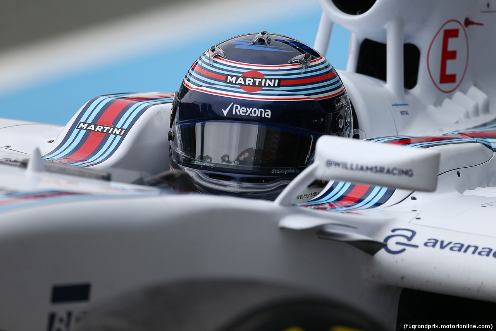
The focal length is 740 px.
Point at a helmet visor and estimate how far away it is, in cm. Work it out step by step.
Pixel: (243, 148)
Endpoints: (170, 141), (312, 151)
Size in the image = √((312 − 170)² + (151 − 141)²) = 142 px
Actual size ≈ 21.7 cm
Distance = focal length × actual size / size in the image = 740 × 21.7 / 142 = 113.1 cm
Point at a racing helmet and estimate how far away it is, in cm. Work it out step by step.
Pixel: (254, 114)
Endpoints: (171, 166), (331, 66)
Size in the image = √((331 − 171)² + (166 − 66)²) = 189 px
Actual size ≈ 29.5 cm
Distance = focal length × actual size / size in the image = 740 × 29.5 / 189 = 115.5 cm
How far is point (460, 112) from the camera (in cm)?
164.9
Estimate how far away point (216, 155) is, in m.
1.126
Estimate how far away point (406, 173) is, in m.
0.790
